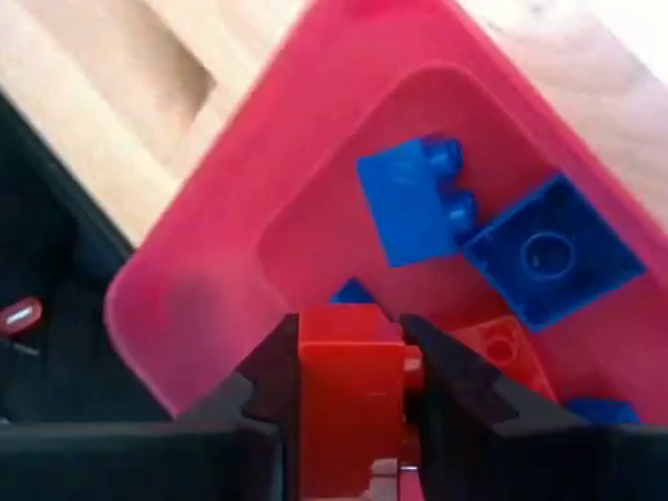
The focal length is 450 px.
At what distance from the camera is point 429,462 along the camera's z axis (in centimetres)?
8.2

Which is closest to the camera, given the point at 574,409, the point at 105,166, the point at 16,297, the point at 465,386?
the point at 465,386

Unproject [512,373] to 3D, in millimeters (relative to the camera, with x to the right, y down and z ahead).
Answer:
(53, 37, 138)

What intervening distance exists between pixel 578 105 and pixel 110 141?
0.595 feet

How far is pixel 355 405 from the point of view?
0.08 meters

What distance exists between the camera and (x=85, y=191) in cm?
21.3

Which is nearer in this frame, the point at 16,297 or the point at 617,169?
the point at 617,169

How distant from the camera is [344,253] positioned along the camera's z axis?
0.545 ft

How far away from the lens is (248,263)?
0.18 metres

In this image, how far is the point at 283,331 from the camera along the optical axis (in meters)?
0.09

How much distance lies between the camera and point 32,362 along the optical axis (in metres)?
0.63

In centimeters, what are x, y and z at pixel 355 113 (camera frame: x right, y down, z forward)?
(0.7, -4.5, 14.9)

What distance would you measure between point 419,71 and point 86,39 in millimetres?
143

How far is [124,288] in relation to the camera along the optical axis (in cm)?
12.5

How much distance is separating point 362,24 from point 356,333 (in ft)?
0.33

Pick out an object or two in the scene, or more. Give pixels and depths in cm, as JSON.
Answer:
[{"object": "red block", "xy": [348, 383], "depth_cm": 7.8}]

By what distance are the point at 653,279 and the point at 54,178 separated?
250 millimetres
